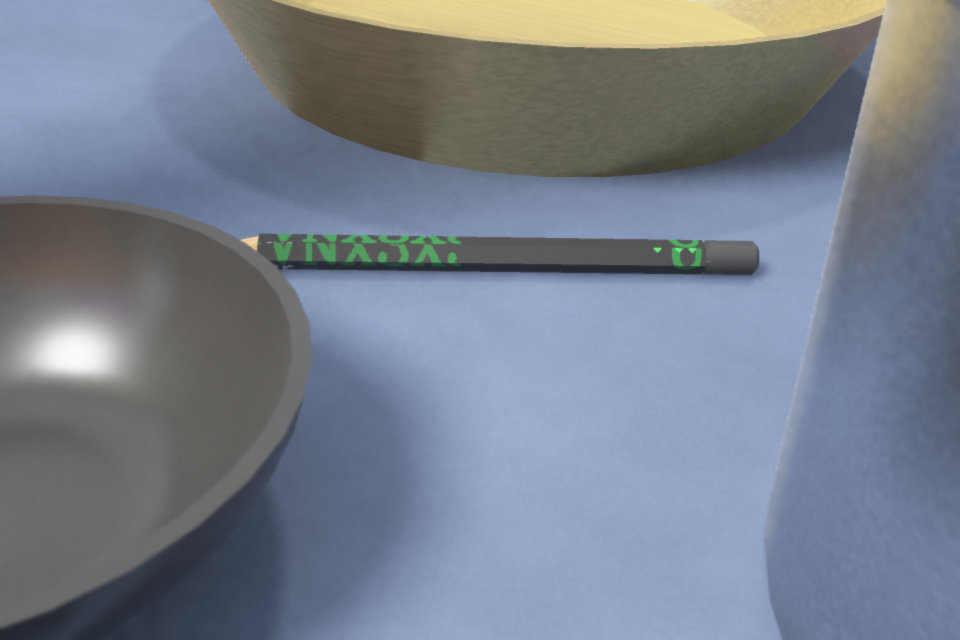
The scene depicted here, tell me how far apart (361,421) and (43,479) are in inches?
2.19

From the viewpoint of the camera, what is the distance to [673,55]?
0.801 feet

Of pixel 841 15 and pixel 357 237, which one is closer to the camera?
pixel 357 237

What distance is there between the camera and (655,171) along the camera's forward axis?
11.33 inches

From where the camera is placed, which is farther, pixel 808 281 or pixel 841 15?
pixel 841 15

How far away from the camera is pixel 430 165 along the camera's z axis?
28.6cm

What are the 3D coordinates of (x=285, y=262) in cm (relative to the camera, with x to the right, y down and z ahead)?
(-4.4, -1.3, 23.3)

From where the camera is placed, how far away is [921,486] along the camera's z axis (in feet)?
0.370

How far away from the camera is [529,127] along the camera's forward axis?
265 mm

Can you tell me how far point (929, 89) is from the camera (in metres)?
0.108

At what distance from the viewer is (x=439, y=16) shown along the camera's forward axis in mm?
385

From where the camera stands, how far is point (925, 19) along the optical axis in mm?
109

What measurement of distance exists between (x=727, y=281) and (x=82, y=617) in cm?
16.8

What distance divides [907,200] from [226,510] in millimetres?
89

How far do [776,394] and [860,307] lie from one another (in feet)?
0.271

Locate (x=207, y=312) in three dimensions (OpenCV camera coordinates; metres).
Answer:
(-0.049, -0.001, 0.183)

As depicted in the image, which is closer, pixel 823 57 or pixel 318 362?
pixel 318 362
